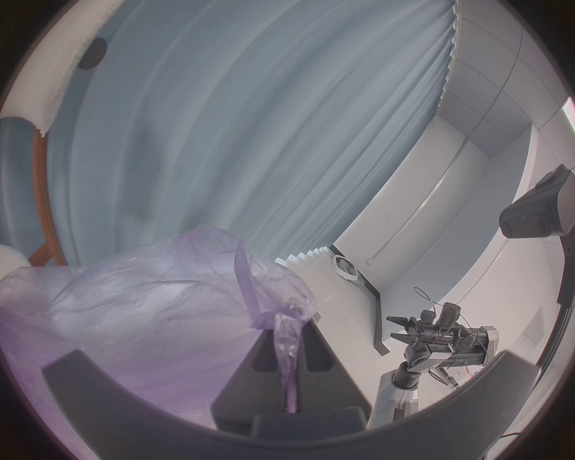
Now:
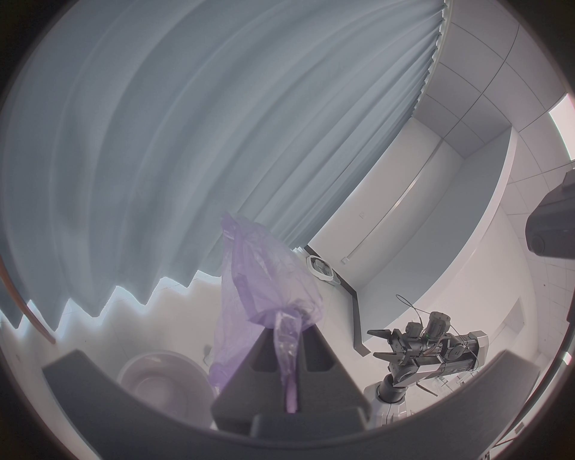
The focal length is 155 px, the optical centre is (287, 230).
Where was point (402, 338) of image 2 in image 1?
[417, 324]
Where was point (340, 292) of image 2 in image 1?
[363, 292]
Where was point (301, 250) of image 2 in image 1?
[327, 249]
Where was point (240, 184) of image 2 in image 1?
[278, 187]
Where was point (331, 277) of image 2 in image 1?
[355, 277]
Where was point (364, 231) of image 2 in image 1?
[390, 232]
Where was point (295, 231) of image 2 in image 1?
[321, 231]
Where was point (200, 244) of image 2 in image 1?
[240, 238]
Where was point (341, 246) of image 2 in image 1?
[366, 246]
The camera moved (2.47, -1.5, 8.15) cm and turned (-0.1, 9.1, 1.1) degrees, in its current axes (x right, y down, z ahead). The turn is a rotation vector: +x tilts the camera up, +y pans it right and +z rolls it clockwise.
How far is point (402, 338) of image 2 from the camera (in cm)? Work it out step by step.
In image 1: (417, 324)
Lens distortion: too large to triangulate
Depth ≈ 28.5 cm
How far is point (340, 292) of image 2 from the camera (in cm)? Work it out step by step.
In image 1: (363, 292)
Lens distortion: too large to triangulate
Depth ≈ 189.5 cm
